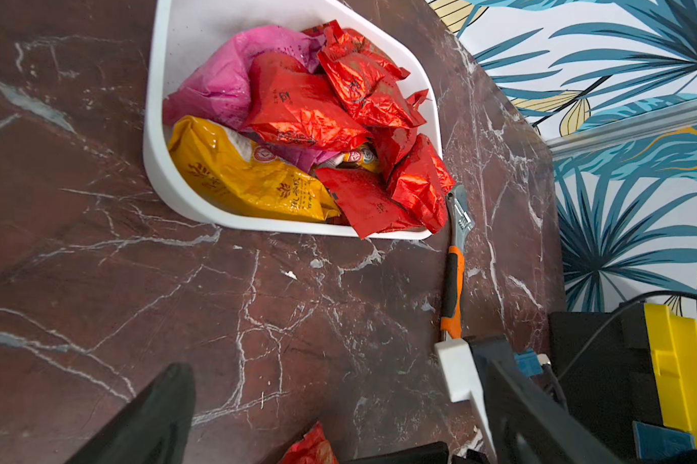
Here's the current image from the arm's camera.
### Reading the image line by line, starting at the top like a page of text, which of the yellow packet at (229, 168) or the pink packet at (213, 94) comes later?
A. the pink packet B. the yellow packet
B

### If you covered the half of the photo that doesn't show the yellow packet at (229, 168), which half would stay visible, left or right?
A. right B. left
B

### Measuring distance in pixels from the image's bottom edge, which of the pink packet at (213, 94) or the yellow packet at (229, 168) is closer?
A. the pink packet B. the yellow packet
B

